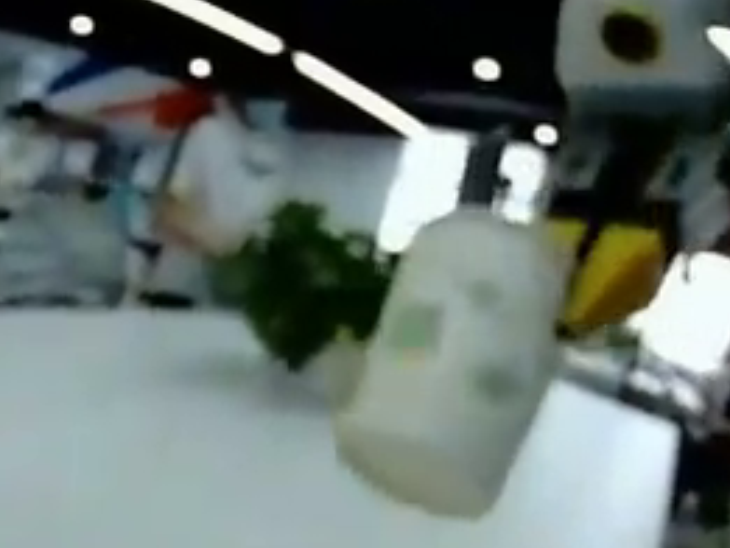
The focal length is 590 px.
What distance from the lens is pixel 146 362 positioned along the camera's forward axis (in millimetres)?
911

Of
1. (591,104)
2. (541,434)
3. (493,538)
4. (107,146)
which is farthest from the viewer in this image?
(107,146)

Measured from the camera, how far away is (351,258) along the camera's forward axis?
2.862ft

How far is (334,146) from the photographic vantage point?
6.347m

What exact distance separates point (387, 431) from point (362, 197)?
238.00 inches

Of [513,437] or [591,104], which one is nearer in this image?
[513,437]

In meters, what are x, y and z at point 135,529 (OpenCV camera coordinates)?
(-0.179, 0.194, 0.408)

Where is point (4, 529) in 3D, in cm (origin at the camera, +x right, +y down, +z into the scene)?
(-26.5, 17.4, 34.8)

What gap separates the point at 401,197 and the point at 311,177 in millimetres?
1038

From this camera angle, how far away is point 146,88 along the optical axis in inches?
217.72

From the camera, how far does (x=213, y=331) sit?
4.285 feet

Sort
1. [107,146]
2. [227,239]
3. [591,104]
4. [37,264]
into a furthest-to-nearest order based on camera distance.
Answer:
[107,146], [37,264], [227,239], [591,104]

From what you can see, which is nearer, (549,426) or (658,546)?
(658,546)

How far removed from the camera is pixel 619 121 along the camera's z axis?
0.810ft

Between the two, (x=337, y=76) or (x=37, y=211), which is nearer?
(x=37, y=211)

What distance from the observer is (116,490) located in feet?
1.519

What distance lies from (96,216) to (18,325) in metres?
1.791

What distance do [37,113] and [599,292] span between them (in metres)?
5.562

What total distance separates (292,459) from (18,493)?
0.321 metres

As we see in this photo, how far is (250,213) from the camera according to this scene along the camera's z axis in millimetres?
1689

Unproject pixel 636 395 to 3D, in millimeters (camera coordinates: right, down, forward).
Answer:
(1458, 570, 2910)

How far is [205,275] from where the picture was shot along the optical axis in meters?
1.597

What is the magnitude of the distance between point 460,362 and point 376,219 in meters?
5.914
